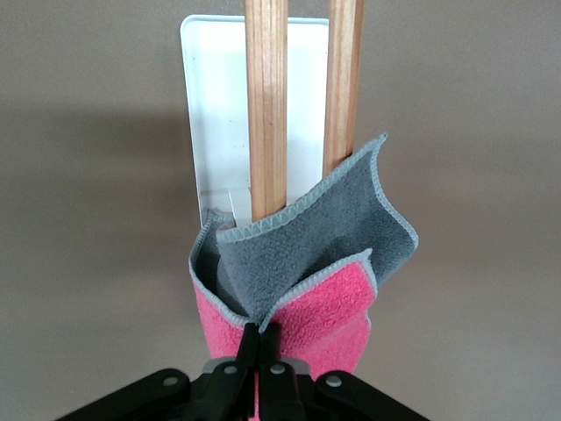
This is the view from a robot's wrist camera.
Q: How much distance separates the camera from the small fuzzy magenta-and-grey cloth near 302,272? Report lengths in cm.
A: Approximately 15.3 centimetres.
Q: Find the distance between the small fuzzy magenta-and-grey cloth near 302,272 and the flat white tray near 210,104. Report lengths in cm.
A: About 14.2 centimetres apart.
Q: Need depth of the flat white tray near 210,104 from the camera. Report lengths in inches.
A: Roughly 9.2 inches from the viewpoint.
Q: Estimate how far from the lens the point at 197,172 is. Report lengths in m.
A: Depth: 0.250 metres.
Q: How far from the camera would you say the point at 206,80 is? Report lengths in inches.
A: Estimated at 8.9 inches.
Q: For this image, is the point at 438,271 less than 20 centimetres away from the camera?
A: no
